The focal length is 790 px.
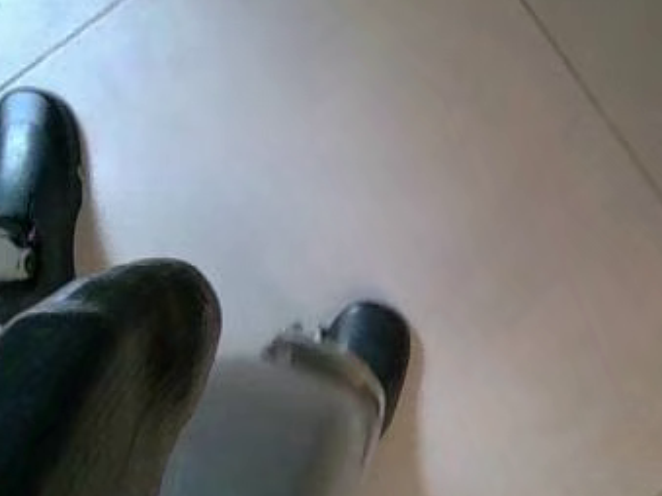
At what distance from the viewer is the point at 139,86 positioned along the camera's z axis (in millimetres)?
635

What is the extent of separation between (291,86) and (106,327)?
1.791 ft

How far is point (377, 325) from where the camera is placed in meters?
0.60

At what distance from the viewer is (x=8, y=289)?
24.86 inches

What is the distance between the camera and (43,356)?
0.239 ft

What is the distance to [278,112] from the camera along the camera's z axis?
61.2cm

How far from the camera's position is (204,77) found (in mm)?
622

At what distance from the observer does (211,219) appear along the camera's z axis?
63.2 cm

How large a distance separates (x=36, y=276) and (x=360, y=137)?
0.26m

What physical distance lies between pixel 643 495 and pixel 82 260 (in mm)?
478

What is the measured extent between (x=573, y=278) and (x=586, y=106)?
13.2 centimetres

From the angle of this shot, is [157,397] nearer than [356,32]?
Yes

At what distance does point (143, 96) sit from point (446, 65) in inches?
9.28

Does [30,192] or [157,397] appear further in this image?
[30,192]

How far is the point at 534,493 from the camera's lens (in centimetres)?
61.1

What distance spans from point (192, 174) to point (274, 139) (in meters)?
0.07

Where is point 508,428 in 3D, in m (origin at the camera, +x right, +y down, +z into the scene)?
(0.139, 0.141, 0.610)

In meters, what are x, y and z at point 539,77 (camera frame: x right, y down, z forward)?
(0.158, -0.130, 0.582)

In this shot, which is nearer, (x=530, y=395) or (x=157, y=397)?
(x=157, y=397)

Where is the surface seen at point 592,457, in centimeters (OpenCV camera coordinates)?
(20.4, 16.4, 60.1)

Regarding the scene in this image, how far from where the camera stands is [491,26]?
0.58m
